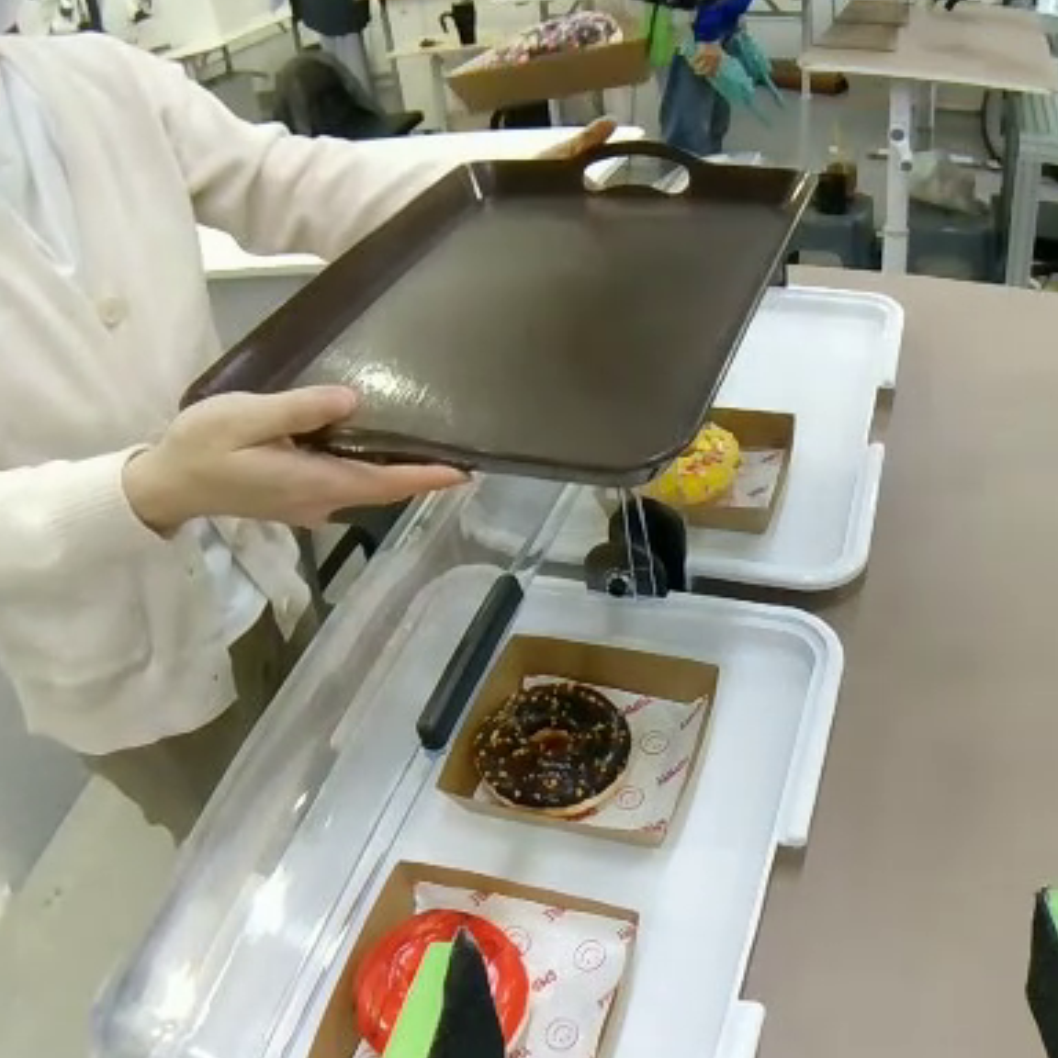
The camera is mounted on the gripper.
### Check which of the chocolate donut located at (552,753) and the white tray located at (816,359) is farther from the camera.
the white tray

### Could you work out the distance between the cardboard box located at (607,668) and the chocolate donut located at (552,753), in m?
0.08m

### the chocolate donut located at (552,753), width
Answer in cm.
9cm

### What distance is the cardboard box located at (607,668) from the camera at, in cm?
64cm

